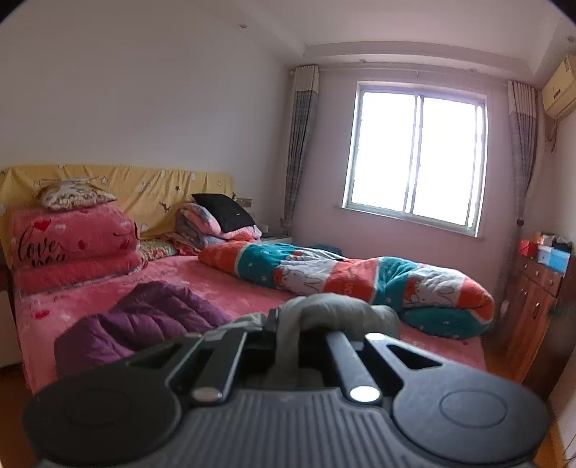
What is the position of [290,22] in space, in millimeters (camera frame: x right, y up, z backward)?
(21, 1954, -1654)

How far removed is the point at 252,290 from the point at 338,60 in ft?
7.50

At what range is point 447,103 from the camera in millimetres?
1822

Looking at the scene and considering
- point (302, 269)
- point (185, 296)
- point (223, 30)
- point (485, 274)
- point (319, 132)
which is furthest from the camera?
point (319, 132)

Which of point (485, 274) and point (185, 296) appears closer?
point (185, 296)

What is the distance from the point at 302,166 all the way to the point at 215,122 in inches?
37.60

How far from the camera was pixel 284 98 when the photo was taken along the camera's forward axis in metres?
2.37

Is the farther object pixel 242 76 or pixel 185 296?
pixel 242 76

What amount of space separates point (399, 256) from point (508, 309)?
3.625 ft

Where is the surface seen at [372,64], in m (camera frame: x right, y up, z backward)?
(0.798, 1.769, -1.988)

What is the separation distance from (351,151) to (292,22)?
1.33m

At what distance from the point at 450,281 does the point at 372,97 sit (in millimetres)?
2001

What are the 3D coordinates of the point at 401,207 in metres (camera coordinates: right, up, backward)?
(1.012, 0.394, -2.220)

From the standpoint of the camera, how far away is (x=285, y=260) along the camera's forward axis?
1298 mm

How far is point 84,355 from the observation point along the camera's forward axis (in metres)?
0.35

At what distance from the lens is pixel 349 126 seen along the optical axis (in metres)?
2.25

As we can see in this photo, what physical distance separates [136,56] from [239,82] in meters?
0.95

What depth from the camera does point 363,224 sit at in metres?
2.37

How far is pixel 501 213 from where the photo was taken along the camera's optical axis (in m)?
1.70

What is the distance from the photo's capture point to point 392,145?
216.2 cm

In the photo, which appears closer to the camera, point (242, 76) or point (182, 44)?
point (182, 44)

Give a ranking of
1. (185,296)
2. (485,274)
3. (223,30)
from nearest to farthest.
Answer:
(185,296) < (223,30) < (485,274)

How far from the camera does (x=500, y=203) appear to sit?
1.70 m
